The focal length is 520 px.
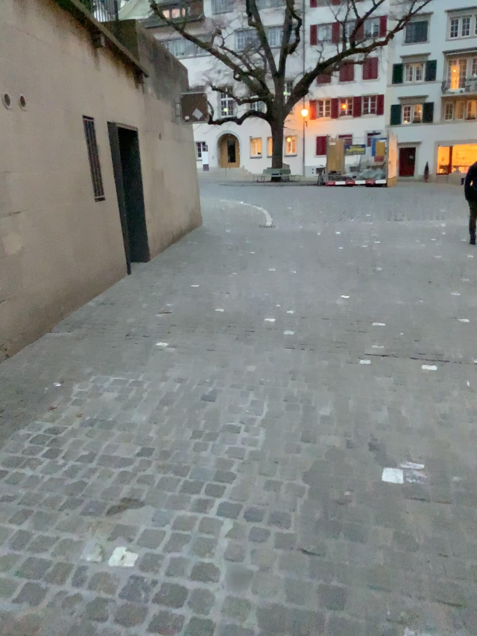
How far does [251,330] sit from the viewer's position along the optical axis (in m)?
4.43

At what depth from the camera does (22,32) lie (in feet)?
14.3

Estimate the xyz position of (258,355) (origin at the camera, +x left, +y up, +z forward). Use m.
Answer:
(-0.15, -0.33, 3.86)

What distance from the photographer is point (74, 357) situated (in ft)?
12.6

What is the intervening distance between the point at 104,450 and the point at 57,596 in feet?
2.98

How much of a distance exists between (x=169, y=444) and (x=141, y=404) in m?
0.51

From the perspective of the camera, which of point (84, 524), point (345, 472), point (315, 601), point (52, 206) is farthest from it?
point (52, 206)

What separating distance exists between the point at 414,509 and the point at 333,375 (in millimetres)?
1412

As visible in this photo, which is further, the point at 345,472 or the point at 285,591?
the point at 345,472

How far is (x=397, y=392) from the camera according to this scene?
10.5 feet

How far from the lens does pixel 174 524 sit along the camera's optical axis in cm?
202

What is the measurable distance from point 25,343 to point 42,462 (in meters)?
1.84

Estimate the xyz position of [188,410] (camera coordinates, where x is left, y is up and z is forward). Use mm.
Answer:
(278, -565, 2994)

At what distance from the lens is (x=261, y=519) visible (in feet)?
6.75

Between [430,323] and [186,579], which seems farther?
[430,323]

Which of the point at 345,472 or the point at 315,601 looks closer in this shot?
the point at 315,601

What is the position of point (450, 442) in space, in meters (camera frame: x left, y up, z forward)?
(-1.07, -0.66, 2.64)

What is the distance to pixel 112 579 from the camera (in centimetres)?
175

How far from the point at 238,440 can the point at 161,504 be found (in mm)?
624

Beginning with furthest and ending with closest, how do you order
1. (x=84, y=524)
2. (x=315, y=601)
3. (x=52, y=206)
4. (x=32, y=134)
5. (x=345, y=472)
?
(x=52, y=206) → (x=32, y=134) → (x=345, y=472) → (x=84, y=524) → (x=315, y=601)

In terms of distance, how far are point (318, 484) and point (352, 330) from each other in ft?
7.56

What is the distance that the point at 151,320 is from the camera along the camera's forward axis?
473 cm

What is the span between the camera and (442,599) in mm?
1676
